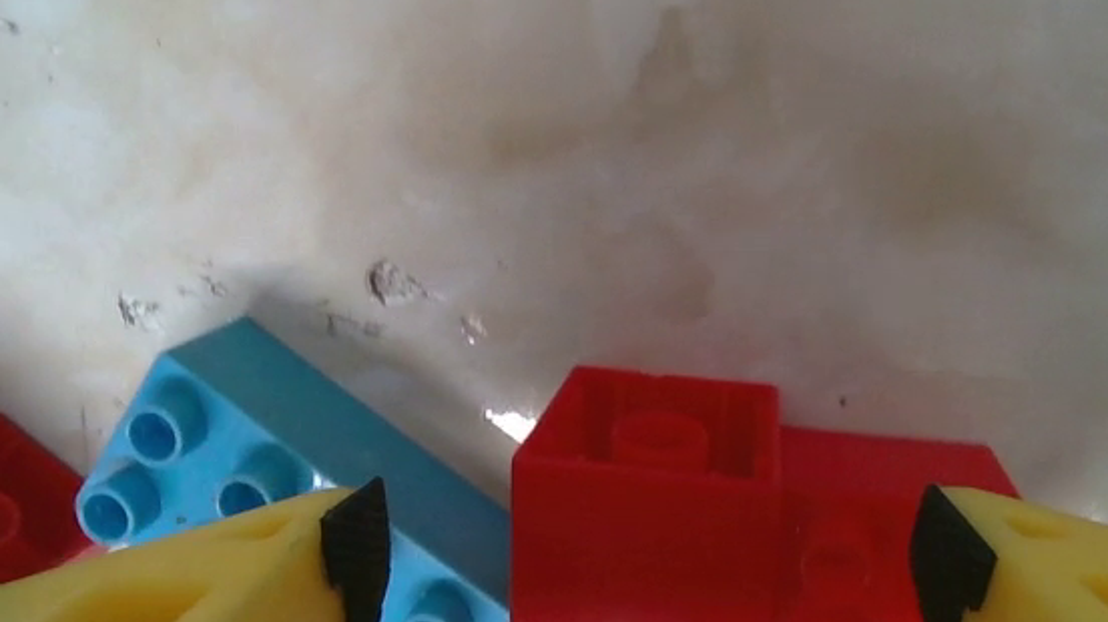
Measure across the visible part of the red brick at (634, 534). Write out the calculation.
Real size: about 3.2 cm
Edge pixels: (512, 534), (781, 534)
Apparent size = 781 - 512 = 269 px
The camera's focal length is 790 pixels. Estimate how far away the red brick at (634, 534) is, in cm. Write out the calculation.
Distance from the camera = focal length * real size / apparent size = 790 * 3.2 / 269 = 9.4 cm
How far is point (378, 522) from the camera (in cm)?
9.3
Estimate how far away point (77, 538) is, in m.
0.134
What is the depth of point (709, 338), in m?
0.119
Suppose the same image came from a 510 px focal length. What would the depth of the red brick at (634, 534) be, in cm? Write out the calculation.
Distance from the camera = focal length * real size / apparent size = 510 * 3.2 / 269 = 6.1 cm
